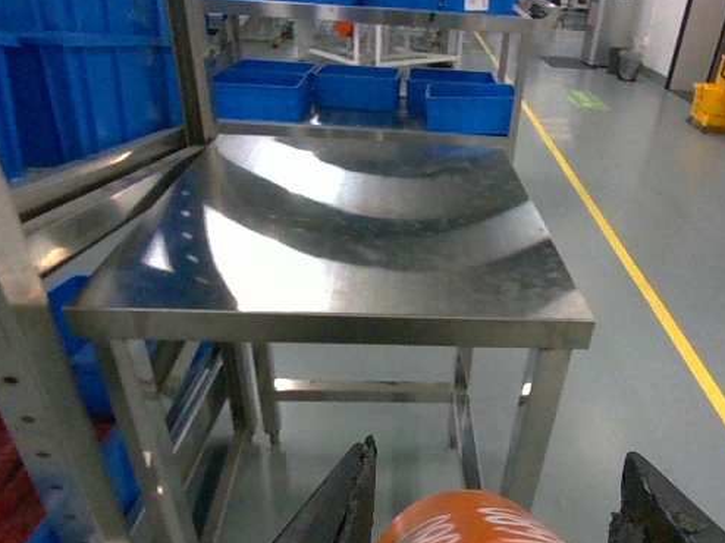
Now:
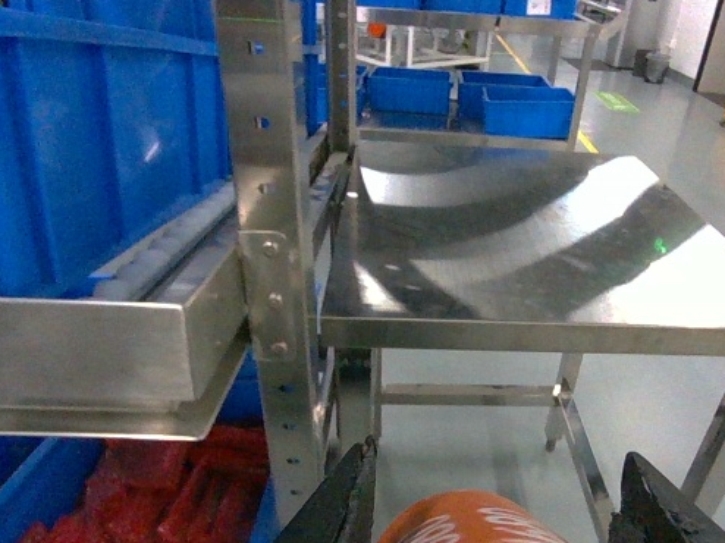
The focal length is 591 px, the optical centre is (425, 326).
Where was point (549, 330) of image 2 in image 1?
[304, 321]
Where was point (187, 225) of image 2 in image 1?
out of view
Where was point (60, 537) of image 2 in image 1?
out of view
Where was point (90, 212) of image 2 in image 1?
out of view
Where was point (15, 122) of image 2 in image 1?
out of view
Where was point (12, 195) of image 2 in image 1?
out of view
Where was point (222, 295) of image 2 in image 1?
out of view
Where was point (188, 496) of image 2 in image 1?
[8, 493]
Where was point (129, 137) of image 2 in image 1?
out of view
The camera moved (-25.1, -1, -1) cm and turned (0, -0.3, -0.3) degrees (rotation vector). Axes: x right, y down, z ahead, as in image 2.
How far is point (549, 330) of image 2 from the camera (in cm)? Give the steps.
Match in image 1: (304, 321)
Lens distortion: small
Corrected for the turn = (304, 321) rotated by (0, 0.3, 0.3) degrees = (307, 320)
Parallax in x = 307 - 549 = -242 px
Pixels from centre = 307 - 425 = -118 px
Depth = (focal length × move right - pixels from centre × move ahead) / parallax = (591 × (-25.1) - (-118) × (-1)) / (-242) = (-14834.1 - 118) / (-242) = -14952.1 / (-242) = 61.8 cm
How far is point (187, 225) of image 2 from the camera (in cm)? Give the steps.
Match in image 1: out of view, so can't triangulate
Depth by eye ≈ 54.6 cm
